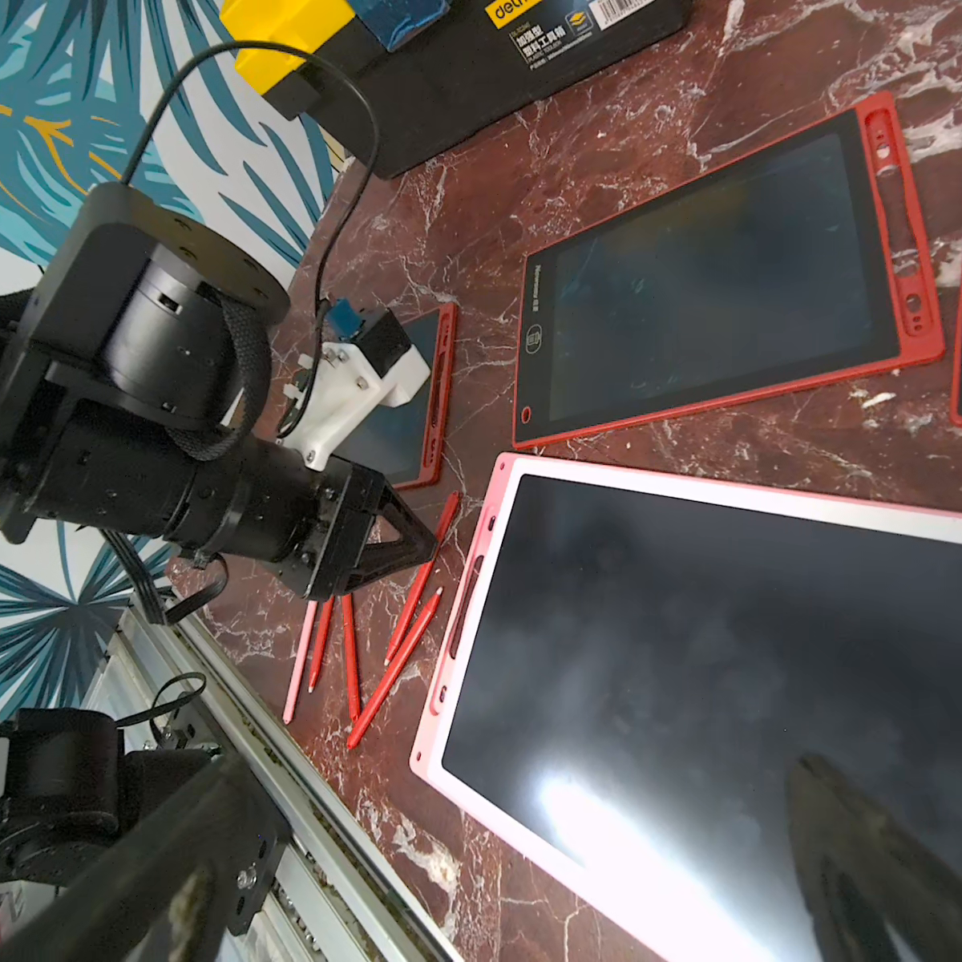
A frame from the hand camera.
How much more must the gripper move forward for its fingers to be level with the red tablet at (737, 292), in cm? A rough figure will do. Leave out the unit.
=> 24
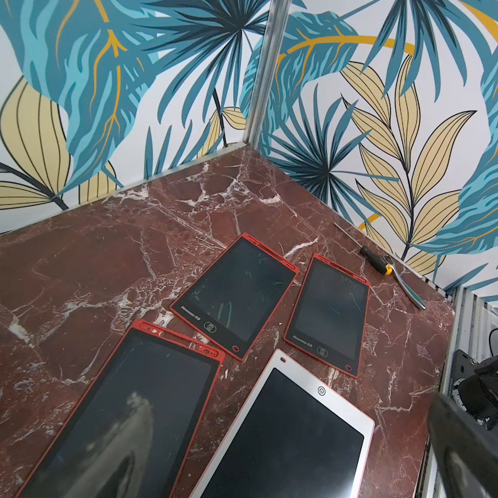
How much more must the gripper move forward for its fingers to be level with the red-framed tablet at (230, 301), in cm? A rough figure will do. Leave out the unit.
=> 33
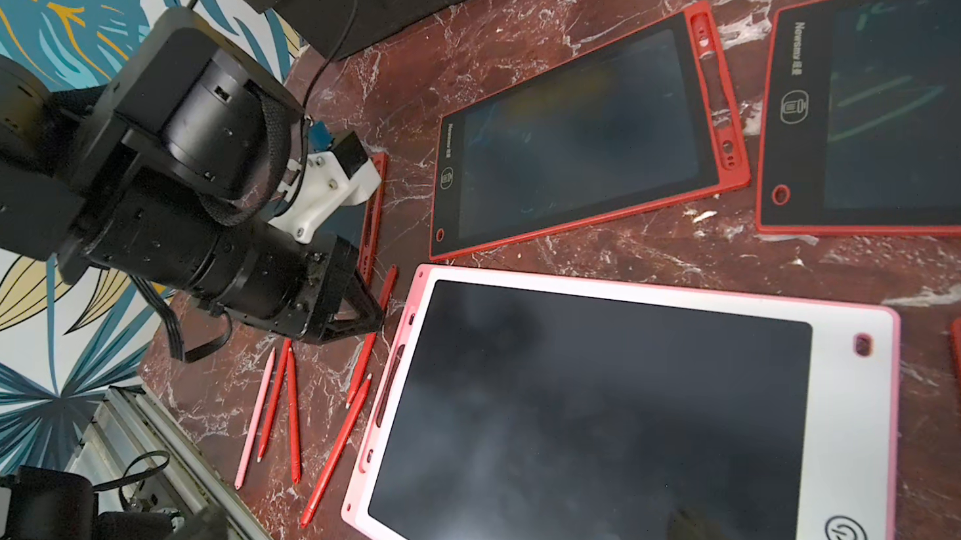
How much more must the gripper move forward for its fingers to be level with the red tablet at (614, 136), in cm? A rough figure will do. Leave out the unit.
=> 26
